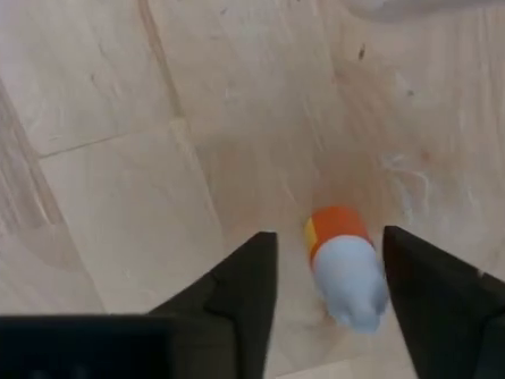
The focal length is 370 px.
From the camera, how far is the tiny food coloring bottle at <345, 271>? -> 89 mm
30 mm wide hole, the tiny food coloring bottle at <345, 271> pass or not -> Yes
